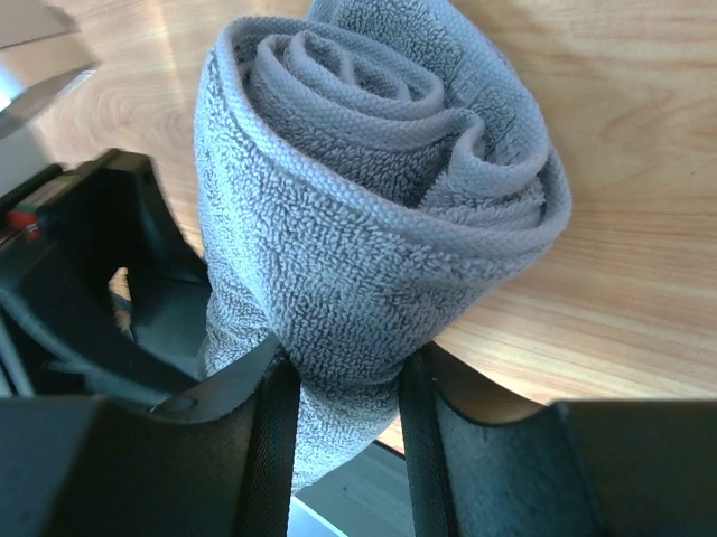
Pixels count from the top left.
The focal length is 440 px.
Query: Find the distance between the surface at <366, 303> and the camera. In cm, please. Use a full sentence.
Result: Along the camera's viewing axis, the surface at <366, 303> is 9 centimeters out.
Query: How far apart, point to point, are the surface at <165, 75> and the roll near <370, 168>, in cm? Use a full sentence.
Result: Measured in 3D, the distance from the surface at <165, 75> to the roll near <370, 168> is 18 centimeters.
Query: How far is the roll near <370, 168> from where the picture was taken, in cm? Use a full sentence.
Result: Measured from the camera, the roll near <370, 168> is 10 centimeters away.
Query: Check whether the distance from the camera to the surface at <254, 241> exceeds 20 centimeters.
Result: No.
